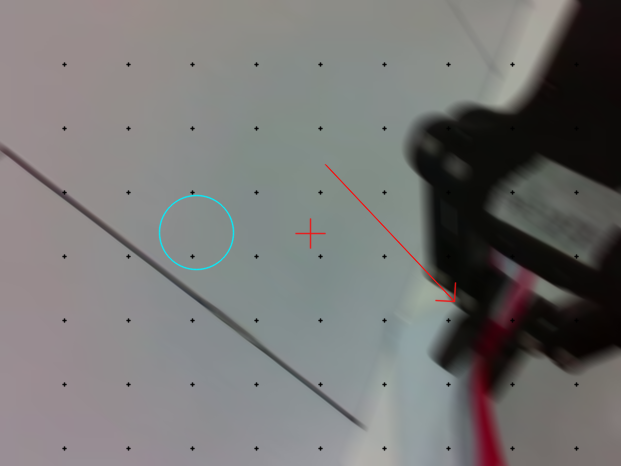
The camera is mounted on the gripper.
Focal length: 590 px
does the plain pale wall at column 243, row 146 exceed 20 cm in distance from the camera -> yes
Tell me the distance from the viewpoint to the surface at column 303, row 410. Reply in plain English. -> About 40.9 cm.
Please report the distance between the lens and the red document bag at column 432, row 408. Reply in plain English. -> Looks like 40.9 cm.
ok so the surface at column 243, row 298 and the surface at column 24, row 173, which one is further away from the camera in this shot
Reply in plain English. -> The surface at column 243, row 298 is further away.
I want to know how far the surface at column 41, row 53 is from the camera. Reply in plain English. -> 30.7 cm.
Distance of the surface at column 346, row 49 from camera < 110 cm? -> yes
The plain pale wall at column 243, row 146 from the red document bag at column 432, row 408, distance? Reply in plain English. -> The distance is about 22.0 cm.
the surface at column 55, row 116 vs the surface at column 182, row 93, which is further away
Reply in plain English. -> Farther: the surface at column 182, row 93
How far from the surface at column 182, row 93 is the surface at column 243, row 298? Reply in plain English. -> Close to 13.3 cm.
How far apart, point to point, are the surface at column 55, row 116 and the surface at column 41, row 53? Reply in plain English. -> Looks like 3.2 cm.
